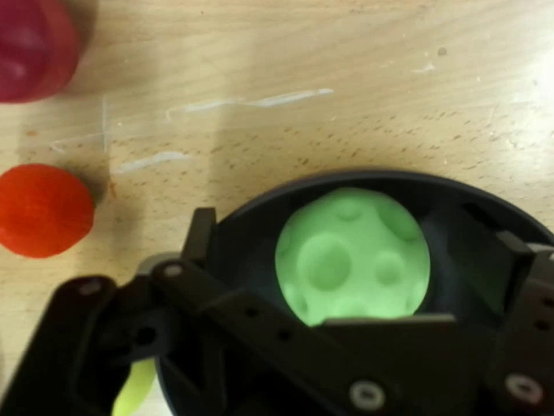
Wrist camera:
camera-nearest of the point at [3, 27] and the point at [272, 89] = The point at [3, 27]
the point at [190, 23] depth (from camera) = 7.1 inches
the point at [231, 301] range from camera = 3.5 inches
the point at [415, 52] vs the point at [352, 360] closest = The point at [352, 360]
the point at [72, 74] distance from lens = 6.9 inches
